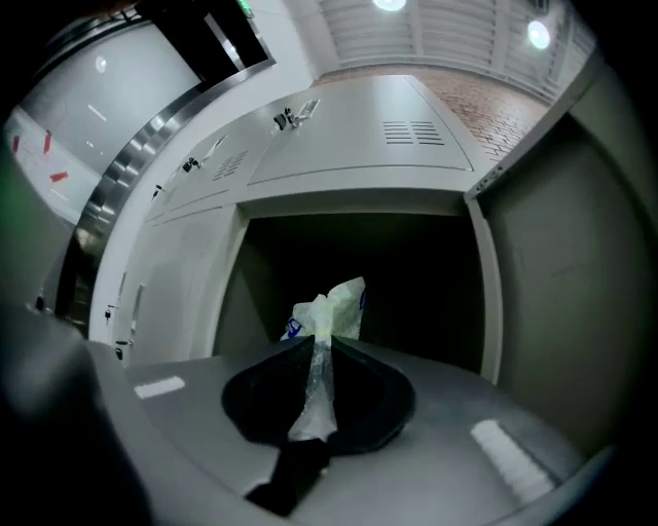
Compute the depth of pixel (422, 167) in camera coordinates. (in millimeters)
124 millimetres
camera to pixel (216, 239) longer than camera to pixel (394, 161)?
yes
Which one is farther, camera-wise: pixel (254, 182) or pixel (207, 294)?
pixel (254, 182)
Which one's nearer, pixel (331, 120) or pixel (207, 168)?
pixel (331, 120)
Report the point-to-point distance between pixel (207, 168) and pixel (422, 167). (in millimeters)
408 millimetres
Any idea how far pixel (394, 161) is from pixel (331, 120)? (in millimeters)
148 millimetres
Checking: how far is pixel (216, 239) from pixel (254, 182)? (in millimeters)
89 millimetres
